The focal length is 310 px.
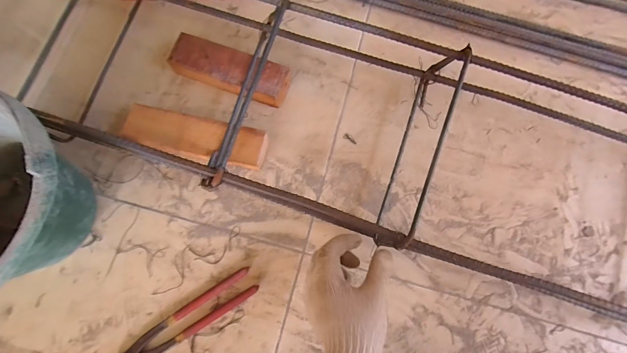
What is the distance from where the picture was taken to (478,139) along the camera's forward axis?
53.4 cm

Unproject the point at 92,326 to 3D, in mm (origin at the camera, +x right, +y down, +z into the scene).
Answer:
(-330, 223, 459)

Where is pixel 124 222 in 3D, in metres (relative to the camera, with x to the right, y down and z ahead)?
(-0.302, 0.073, 0.491)

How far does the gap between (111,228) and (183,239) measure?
4.62 inches

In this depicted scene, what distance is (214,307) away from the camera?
46.9cm

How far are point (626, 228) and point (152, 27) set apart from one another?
87.7cm

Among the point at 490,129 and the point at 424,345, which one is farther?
the point at 490,129

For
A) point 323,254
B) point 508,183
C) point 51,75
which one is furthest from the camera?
point 51,75

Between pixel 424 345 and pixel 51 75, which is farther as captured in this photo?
pixel 51 75

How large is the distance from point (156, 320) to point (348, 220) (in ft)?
1.080

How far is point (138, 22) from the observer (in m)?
0.560

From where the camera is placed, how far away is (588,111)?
0.537 metres

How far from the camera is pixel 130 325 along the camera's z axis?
45.6cm

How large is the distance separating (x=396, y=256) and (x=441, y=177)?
154 mm

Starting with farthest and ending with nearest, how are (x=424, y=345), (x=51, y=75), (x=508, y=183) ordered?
(x=51, y=75)
(x=508, y=183)
(x=424, y=345)

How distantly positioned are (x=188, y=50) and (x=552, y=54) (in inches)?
25.41

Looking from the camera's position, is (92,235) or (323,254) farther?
(92,235)

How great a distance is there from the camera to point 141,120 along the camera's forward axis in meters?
0.489

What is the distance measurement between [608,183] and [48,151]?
81.2 cm

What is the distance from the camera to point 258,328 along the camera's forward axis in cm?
45.9

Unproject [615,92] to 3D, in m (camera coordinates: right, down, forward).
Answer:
(0.548, -0.153, 0.559)

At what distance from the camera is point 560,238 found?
0.490 m

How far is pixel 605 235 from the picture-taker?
0.492 m
